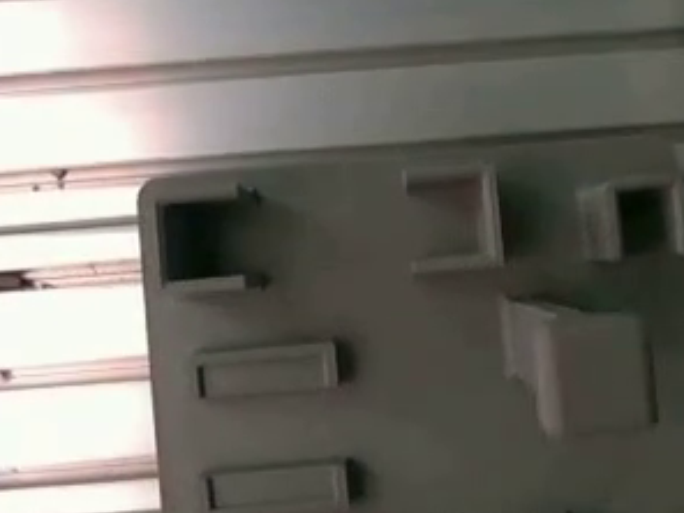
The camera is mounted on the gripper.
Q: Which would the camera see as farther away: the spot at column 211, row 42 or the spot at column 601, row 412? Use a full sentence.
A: Of the spot at column 211, row 42 and the spot at column 601, row 412, the one with the larger depth is the spot at column 211, row 42.
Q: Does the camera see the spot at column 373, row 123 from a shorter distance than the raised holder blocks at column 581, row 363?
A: no
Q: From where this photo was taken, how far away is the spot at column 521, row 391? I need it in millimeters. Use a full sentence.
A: The spot at column 521, row 391 sits 364 mm from the camera.
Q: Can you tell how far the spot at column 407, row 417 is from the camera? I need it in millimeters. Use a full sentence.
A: From the lens, the spot at column 407, row 417 is about 366 mm away.
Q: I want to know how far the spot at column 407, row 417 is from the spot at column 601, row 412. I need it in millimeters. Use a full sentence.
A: The 3D distance between the spot at column 407, row 417 and the spot at column 601, row 412 comes to 147 mm.
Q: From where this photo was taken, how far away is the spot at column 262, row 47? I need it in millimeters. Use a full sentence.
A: Measured from the camera, the spot at column 262, row 47 is 377 mm away.
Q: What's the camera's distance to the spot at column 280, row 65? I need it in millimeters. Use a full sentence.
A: The depth of the spot at column 280, row 65 is 379 mm.
